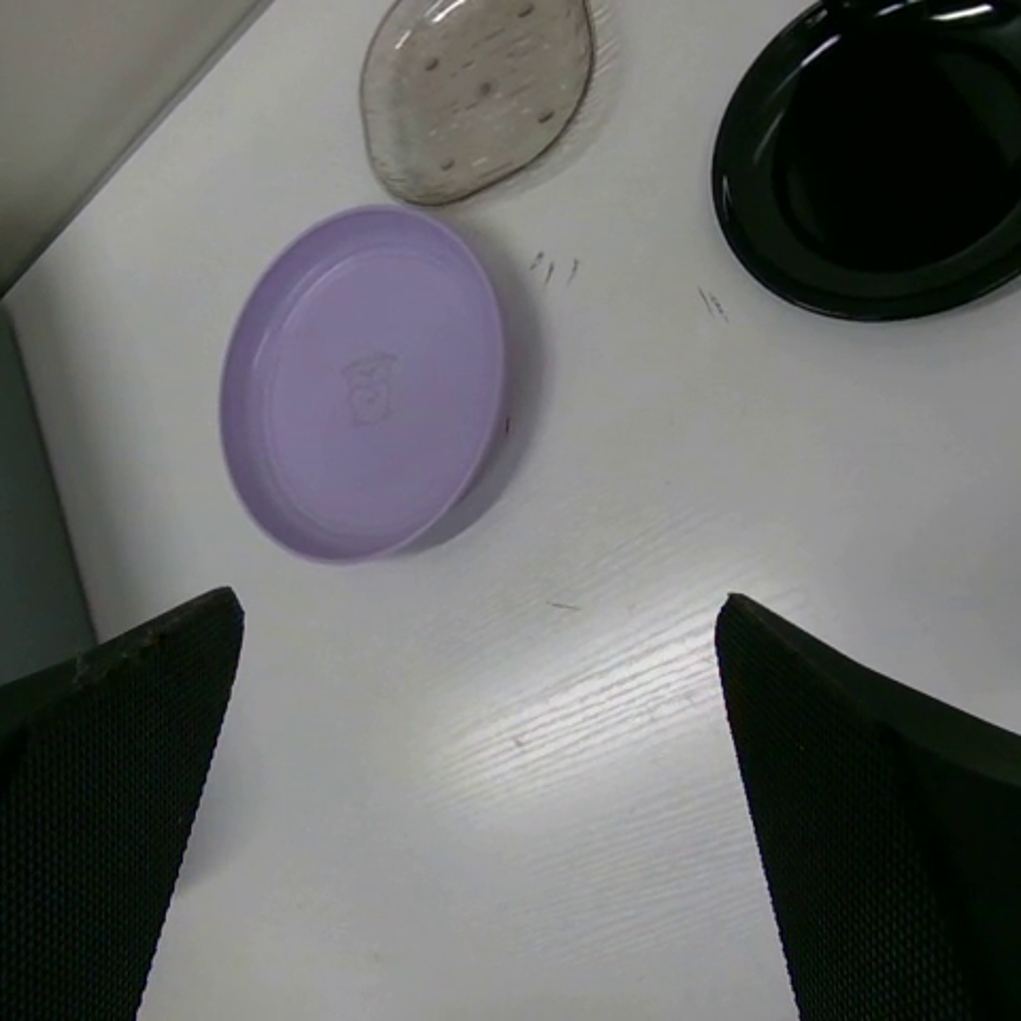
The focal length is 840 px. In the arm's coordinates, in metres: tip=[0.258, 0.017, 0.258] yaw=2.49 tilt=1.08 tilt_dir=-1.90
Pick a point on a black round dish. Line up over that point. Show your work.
Black round dish: pixel (911, 147)
Spot straight below the gripper: (790, 607)
Error right in the picture ~ 0.059 m
Error up in the picture ~ 0.188 m
Picture right, in the arm's axes = (cos(yaw), sin(yaw)) = (cos(2.49), sin(2.49)) = (-0.795, 0.606)
Picture up, in the arm's axes = (-sin(yaw), cos(yaw)) = (-0.606, -0.795)
Move = error right * picture right + error up * picture up = 0.059 * (-0.795, 0.606) + 0.188 * (-0.606, -0.795) = (-0.161, -0.114) m
Target = tip + move = (0.258, 0.017) + (-0.161, -0.114) = (0.097, -0.097) m
Distance to move = sqrt((-0.161)**2 + (-0.114)**2) = 0.197 m
Lined up before the move (within 0.02 m)? 0.197 >= 0.02, so no
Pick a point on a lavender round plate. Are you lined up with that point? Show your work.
Lavender round plate: pixel (364, 383)
Spot straight below the gripper: (790, 607)
Error right in the picture ~ -0.231 m
Error up in the picture ~ 0.128 m
Picture right, in the arm's axes = (cos(yaw), sin(yaw)) = (cos(2.49), sin(2.49)) = (-0.795, 0.606)
Picture up, in the arm's axes = (-sin(yaw), cos(yaw)) = (-0.606, -0.795)
Move = error right * picture right + error up * picture up = -0.231 * (-0.795, 0.606) + 0.128 * (-0.606, -0.795) = (0.106, -0.242) m
Target = tip + move = (0.258, 0.017) + (0.106, -0.242) = (0.364, -0.225) m
Distance to move = sqrt(0.106**2 + (-0.242)**2) = 0.264 m
Lined up (within 0.02 m)? 0.264 >= 0.02, so no
